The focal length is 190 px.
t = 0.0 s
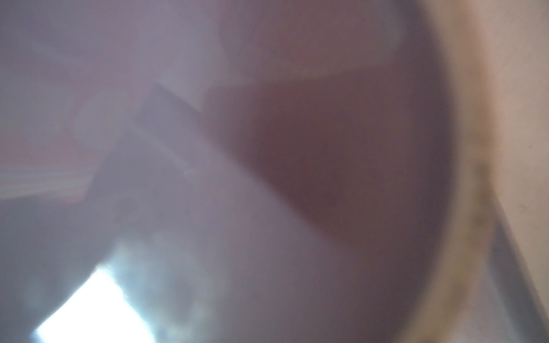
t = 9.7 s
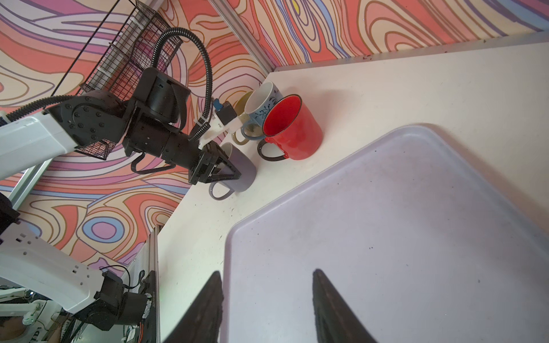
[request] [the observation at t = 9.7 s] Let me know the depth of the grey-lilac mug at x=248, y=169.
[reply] 0.446 meters
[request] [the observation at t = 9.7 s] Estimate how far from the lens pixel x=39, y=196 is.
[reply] 0.573 meters
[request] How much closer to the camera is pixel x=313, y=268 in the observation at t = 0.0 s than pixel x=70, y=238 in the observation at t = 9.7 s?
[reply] 0.539 meters
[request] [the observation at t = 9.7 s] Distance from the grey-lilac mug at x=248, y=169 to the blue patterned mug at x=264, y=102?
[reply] 0.147 meters
